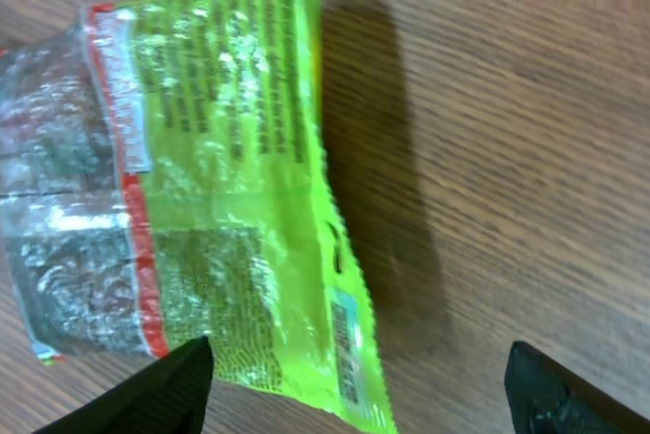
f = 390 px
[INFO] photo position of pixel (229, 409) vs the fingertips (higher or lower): lower
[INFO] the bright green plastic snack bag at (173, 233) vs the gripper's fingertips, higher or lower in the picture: higher
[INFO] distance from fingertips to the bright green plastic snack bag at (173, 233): 7.5 cm
